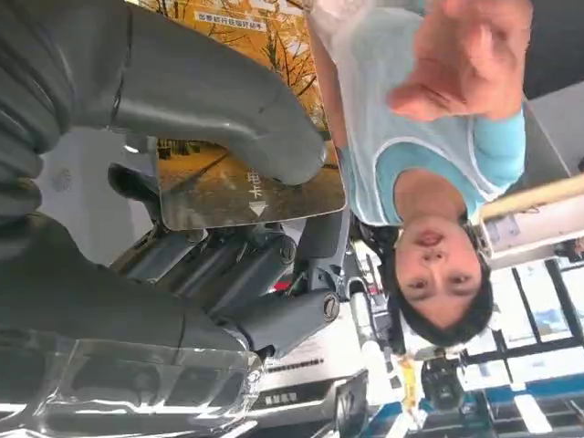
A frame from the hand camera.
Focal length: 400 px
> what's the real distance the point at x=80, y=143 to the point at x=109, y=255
Somewhere around 0.427 meters.
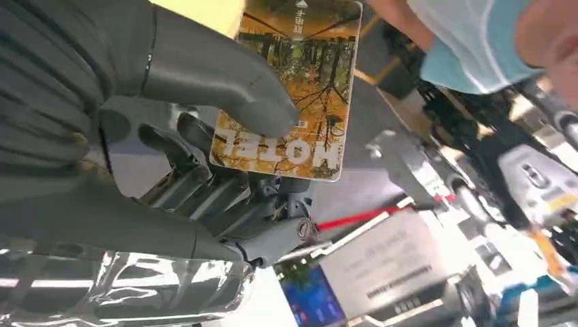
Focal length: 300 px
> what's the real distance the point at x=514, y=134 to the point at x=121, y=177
Somewhere around 2.377 meters.
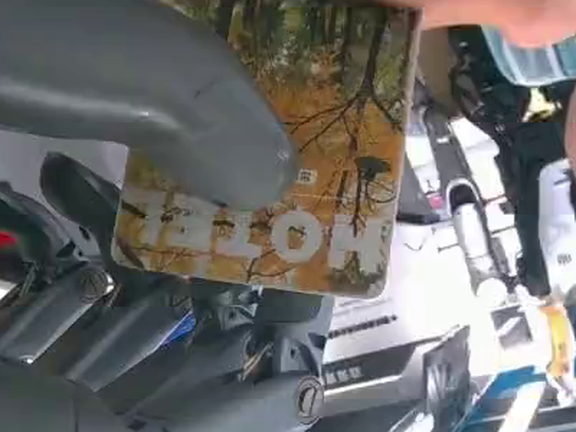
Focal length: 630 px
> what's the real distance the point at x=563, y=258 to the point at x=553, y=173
Somewhere around 0.239 meters.
